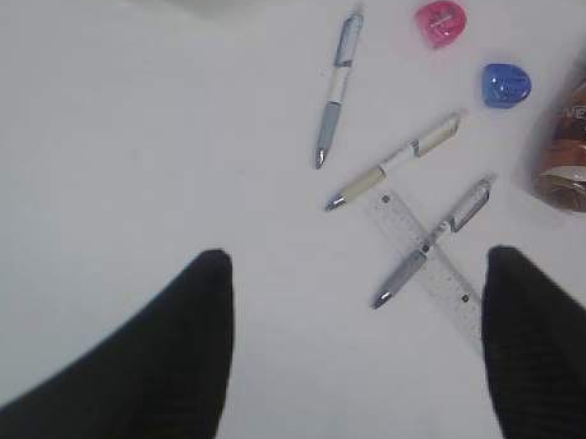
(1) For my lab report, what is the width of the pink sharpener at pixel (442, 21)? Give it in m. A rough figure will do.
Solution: 0.04
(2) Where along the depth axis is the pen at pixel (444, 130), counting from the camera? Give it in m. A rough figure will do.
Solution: 0.52
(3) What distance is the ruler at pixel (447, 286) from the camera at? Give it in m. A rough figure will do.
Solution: 0.49
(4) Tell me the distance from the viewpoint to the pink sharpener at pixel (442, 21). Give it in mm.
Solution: 537
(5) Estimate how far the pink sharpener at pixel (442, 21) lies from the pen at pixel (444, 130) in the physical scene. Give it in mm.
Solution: 96
